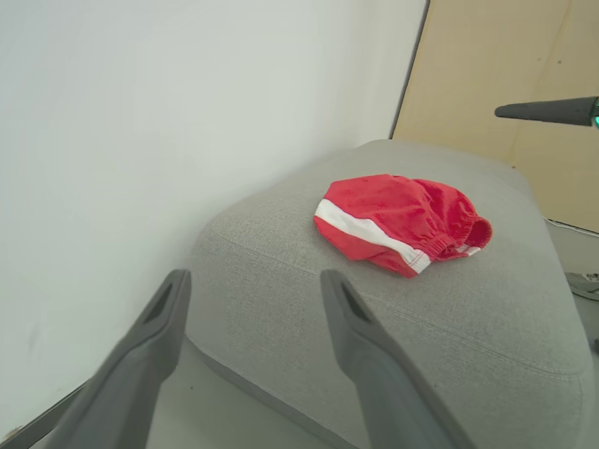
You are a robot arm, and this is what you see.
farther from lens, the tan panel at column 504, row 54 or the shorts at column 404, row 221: tan panel
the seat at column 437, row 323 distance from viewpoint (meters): 0.36
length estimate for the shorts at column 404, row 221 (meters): 0.22
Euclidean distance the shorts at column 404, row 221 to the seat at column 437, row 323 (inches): 5
